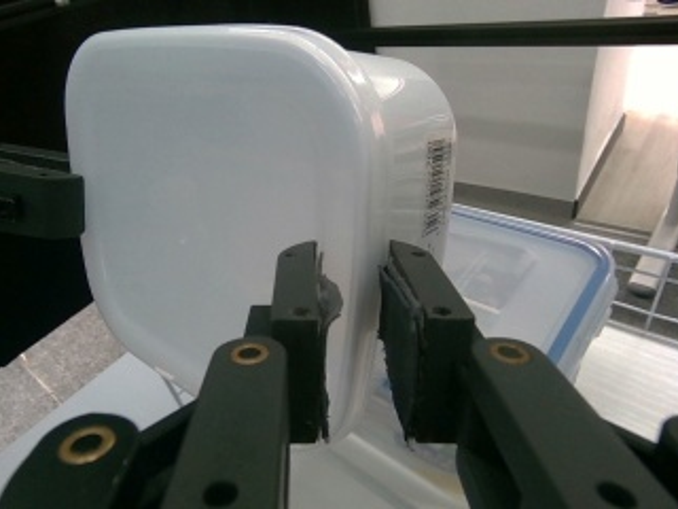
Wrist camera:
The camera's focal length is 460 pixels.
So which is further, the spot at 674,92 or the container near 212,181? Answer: The spot at 674,92 is more distant.
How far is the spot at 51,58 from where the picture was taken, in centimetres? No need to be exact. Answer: 98 cm, roughly.
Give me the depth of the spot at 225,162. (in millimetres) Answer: Looks like 134 mm.
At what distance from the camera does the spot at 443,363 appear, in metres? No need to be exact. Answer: I'd say 0.07 m.
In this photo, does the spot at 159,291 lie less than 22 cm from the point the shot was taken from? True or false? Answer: true
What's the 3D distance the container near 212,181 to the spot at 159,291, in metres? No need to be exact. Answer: Roughly 0.06 m in a straight line.
